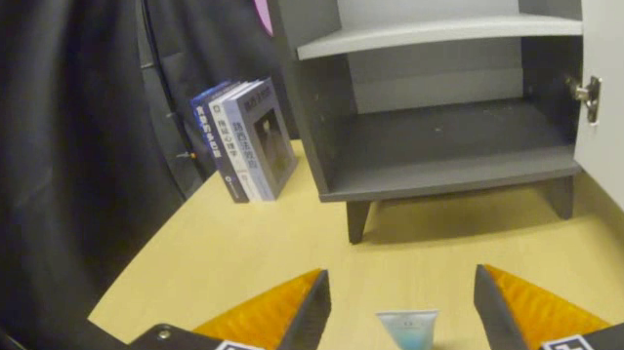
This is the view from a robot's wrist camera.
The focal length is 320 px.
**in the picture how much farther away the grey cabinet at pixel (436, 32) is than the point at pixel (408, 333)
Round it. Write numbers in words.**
Seven centimetres

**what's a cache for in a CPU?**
It keeps recently or frequently used data close to the processor so it can be accessed faster than from main memory.

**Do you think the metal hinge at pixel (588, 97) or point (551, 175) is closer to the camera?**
The metal hinge at pixel (588, 97)

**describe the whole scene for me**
A small grey and white cabinet on short dark legs stands open on a pale wooden tabletop, with its shelves looking empty. A few books stand upright to its left, in front of dark fabric. In the foreground, two black and orange gripper fingers sit on either side of a small light-blue object.

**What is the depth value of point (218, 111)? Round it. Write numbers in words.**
Fifty-six centimetres

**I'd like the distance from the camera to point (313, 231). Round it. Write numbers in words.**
Fifty-two centimetres

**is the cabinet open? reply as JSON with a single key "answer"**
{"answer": "yes"}

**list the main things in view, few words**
Books, a small open cabinet, a light-blue object, gripper fingers, a tabletop, dark fabric

